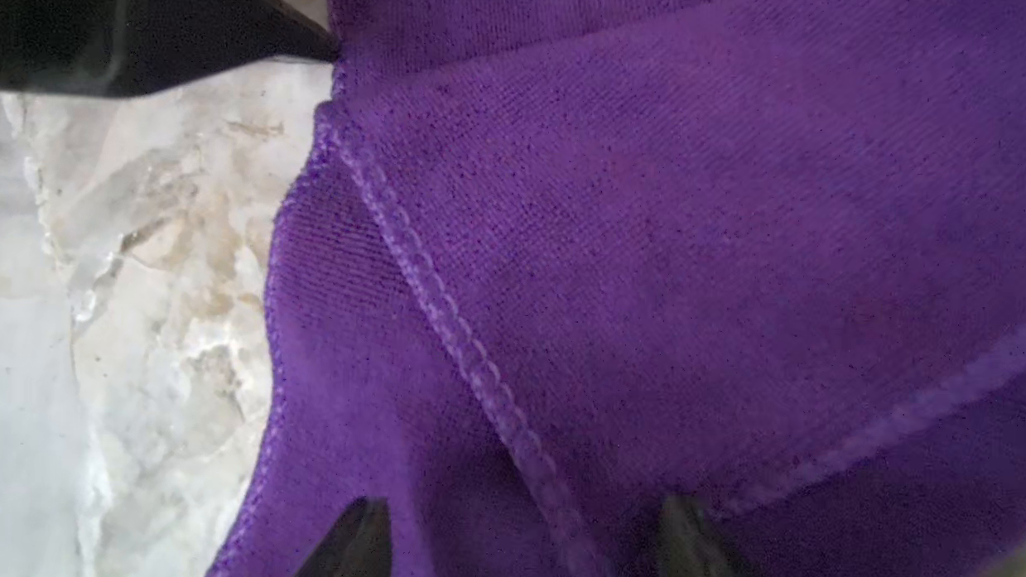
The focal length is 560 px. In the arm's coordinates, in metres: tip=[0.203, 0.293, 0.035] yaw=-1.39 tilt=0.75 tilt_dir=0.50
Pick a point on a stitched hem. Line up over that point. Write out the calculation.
Stitched hem: pixel (474, 350)
Going straight down, the gripper lands at: (536, 518)
Gap right in the picture: about -0.012 m
Gap up in the picture: about 0.027 m
Picture right, in the arm's axes = (cos(yaw), sin(yaw)) = (cos(-1.39), sin(-1.39)) = (0.180, -0.984)
Picture up, in the arm's axes = (-sin(yaw), cos(yaw)) = (0.984, 0.180)
Move = gap right * picture right + gap up * picture up = -0.012 * (0.180, -0.984) + 0.027 * (0.984, 0.180) = (0.024, 0.017) m
Target = tip + move = (0.203, 0.293) + (0.024, 0.017) = (0.227, 0.310) m
Distance to move = sqrt(0.024^2 + 0.017^2) = 0.029 m
Lined up before moving (within 0.02 m)? 0.029 >= 0.02, so no
